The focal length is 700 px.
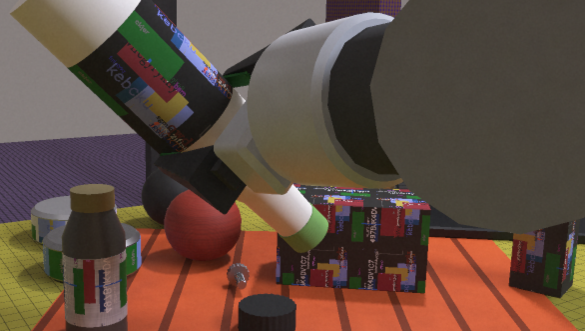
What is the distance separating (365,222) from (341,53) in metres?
0.333

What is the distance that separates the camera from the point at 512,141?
7.92 inches

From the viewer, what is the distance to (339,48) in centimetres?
28.0

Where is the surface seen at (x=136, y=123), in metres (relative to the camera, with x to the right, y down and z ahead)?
(-0.088, -0.024, 0.397)

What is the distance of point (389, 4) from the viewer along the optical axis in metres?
2.085

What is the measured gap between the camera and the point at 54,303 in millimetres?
560

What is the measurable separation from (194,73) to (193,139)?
1.46 inches

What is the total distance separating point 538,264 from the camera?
0.607 m

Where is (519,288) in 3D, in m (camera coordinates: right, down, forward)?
(0.198, 0.107, 0.620)

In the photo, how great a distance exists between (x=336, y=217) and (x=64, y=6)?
313 millimetres

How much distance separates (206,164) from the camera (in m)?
0.341

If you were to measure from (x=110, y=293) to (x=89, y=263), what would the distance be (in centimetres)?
2.7

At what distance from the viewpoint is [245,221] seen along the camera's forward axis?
801 millimetres

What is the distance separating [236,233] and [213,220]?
0.030m

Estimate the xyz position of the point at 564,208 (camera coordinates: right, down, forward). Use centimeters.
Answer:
(7.6, 1.2, 19.8)

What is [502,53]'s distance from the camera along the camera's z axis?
198 mm

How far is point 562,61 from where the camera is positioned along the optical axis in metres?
0.191
